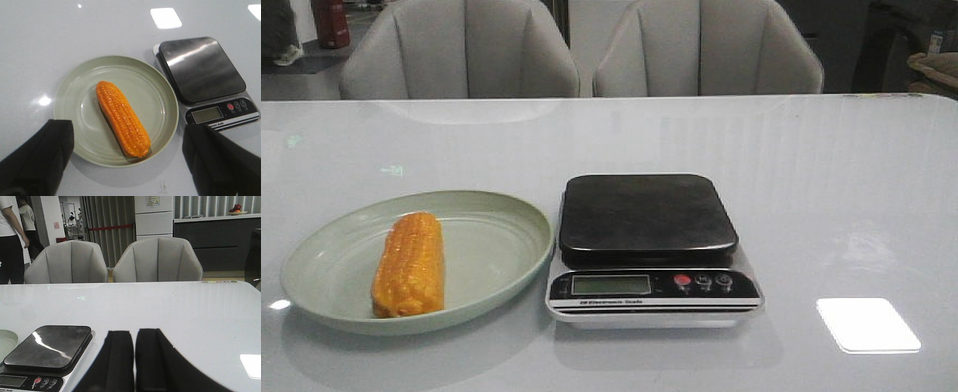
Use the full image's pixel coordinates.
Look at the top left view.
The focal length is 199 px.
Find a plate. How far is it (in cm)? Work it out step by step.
Pixel: (159, 98)
Edge pixels: (88, 60), (146, 160)
Size in pixels = √((146 − 88)² + (160 − 60)²) = 116 px
Physical size ≈ 19.3 cm
Distance = focal length × physical size ÷ size in pixels = 199 × 19.3 ÷ 116 = 33.1 cm
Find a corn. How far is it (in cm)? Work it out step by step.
Pixel: (122, 118)
Edge pixels: (104, 81), (142, 157)
Size in pixels = √((142 − 104)² + (157 − 81)²) = 85 px
Physical size ≈ 13.4 cm
Distance = focal length × physical size ÷ size in pixels = 199 × 13.4 ÷ 85 = 31.4 cm
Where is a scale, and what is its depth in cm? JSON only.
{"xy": [206, 76], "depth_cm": 36.9}
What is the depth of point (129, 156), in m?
0.28
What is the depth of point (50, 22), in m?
0.43
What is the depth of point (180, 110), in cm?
33.8
